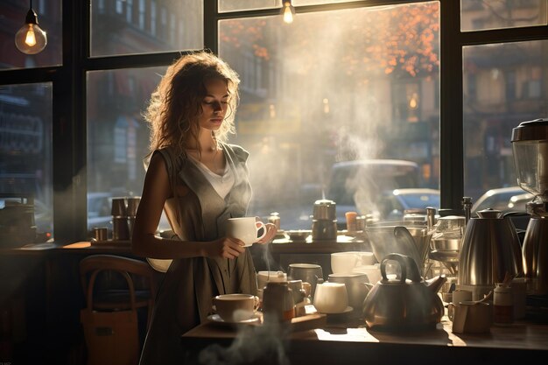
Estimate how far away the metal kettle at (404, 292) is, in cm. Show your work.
Opposite edges: (363, 305), (443, 306)
True span ≈ 22.6 cm
Span in the image = sqrt((443 - 363)^2 + (306 - 305)^2) = 80 px
Focal length ≈ 650 px
Depth = focal length * true span / span in the image = 650 * 22.6 / 80 = 183.6 cm
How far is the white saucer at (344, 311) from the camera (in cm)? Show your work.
Opposite edges: (317, 312), (353, 309)
True span ≈ 11.0 cm
Span in the image = sqrt((353 - 317)^2 + (312 - 309)^2) = 36 px
Depth = focal length * true span / span in the image = 650 * 11.0 / 36 = 198.6 cm
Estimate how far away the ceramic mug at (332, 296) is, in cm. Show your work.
Opposite edges: (313, 298), (348, 298)
True span ≈ 10.5 cm
Span in the image = 348 - 313 = 35 px
Depth = focal length * true span / span in the image = 650 * 10.5 / 35 = 195.0 cm
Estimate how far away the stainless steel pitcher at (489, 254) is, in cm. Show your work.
Opposite edges: (483, 210), (483, 297)
True span ≈ 28.4 cm
Span in the image = 297 - 210 = 87 px
Depth = focal length * true span / span in the image = 650 * 28.4 / 87 = 212.2 cm
